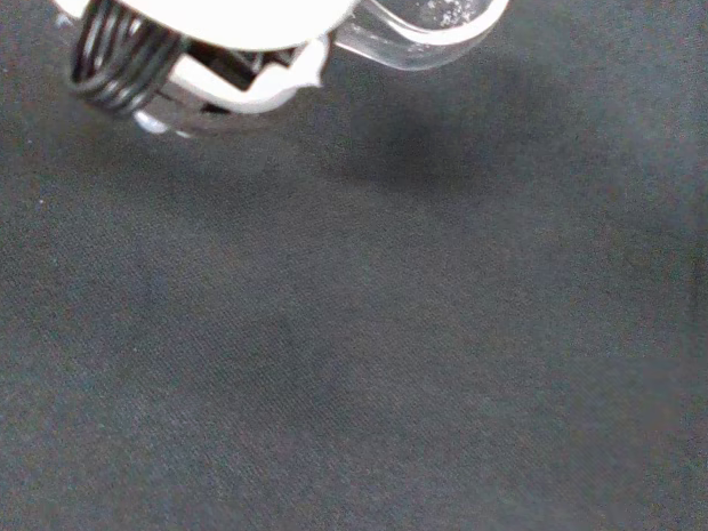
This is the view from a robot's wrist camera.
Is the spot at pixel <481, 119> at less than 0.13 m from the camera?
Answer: No.
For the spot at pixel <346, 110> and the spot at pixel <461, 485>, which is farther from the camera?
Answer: The spot at pixel <346, 110>.
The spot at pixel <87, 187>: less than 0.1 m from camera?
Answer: No.
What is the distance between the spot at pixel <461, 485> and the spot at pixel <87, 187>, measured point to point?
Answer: 0.106 m.
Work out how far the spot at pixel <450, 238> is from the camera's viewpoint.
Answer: 0.167 m.
